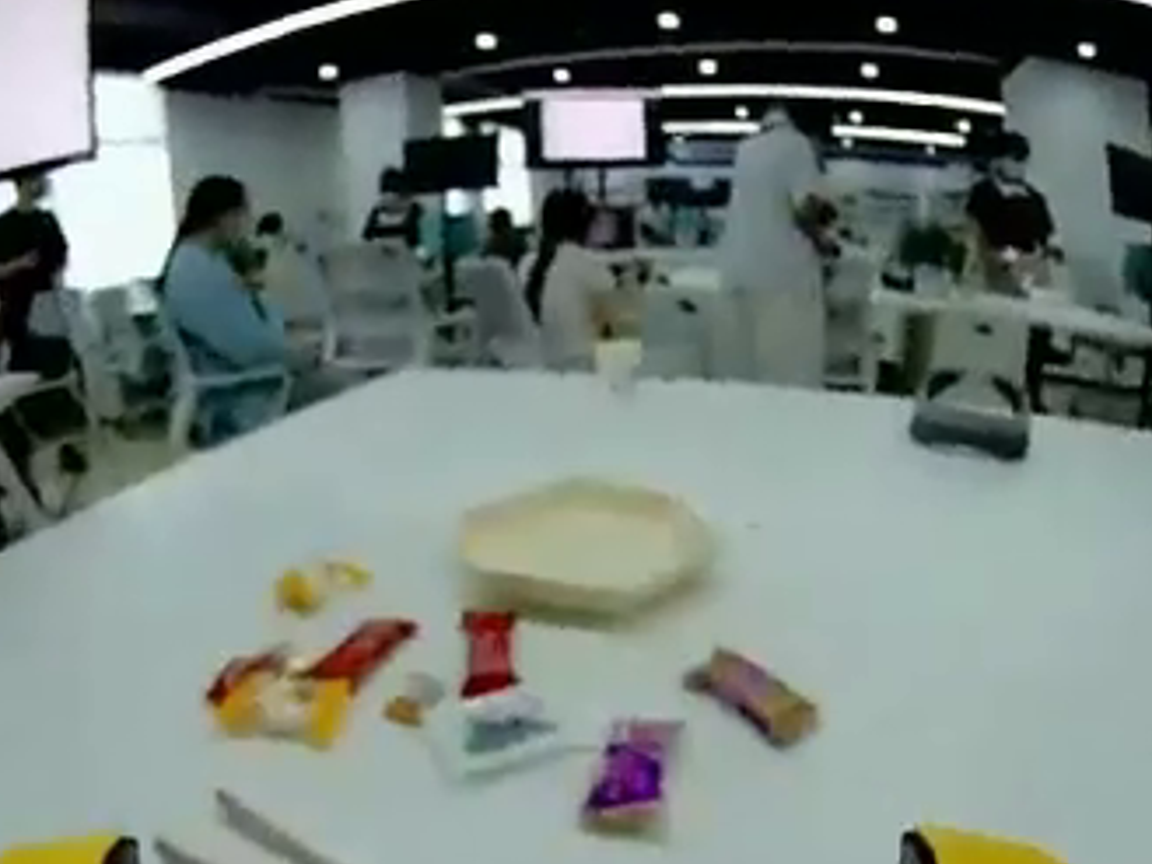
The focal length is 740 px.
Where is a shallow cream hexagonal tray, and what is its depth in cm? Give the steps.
Position in the image: (583, 543)
Edges: (460, 549), (712, 549)
Size in pixels = 712 - 460 = 252 px
True size ≈ 20.2 cm
Depth = focal length · true size / size in pixels = 740 · 20.2 / 252 = 59.3 cm
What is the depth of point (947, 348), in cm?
250.0
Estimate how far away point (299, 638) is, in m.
0.507
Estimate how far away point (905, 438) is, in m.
0.891
